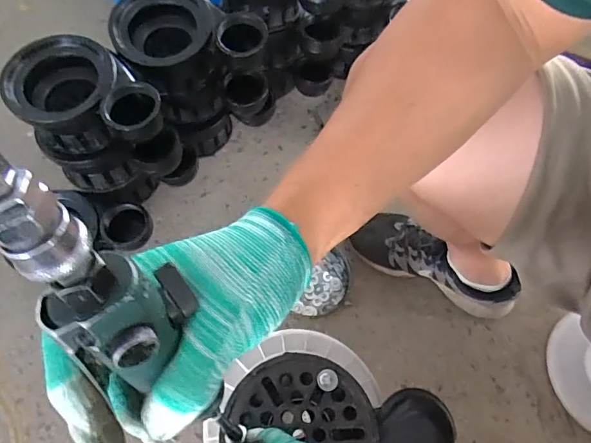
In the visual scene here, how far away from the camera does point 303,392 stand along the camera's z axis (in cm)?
39.2

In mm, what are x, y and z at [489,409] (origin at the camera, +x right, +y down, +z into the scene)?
(303, 294, 678)

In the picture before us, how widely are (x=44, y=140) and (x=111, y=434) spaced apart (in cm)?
53.6

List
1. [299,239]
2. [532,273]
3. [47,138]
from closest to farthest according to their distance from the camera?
1. [299,239]
2. [532,273]
3. [47,138]

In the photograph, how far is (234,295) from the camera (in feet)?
0.71

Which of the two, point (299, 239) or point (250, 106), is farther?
point (250, 106)

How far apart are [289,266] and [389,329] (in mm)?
529

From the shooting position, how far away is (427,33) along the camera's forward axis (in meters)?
0.29

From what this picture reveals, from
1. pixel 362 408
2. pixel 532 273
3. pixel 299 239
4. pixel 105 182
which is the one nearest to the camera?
pixel 299 239

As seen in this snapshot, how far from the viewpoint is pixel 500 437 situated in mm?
662

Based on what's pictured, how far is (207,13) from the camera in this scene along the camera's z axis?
24.66 inches

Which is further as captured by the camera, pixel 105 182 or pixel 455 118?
pixel 105 182

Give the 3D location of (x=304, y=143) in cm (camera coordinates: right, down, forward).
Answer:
(1.7, -15.4, 86.2)

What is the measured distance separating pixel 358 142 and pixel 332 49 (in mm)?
526

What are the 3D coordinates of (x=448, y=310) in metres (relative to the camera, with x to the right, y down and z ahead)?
(0.259, 0.150, 0.736)

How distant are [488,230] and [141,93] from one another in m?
0.46

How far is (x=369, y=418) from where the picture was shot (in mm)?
381

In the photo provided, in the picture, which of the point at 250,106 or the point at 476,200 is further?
the point at 250,106

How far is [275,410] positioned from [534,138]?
324mm

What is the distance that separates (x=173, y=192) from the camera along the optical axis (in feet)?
2.66

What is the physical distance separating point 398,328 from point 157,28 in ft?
2.01

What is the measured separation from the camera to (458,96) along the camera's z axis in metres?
0.28

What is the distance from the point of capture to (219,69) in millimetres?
695
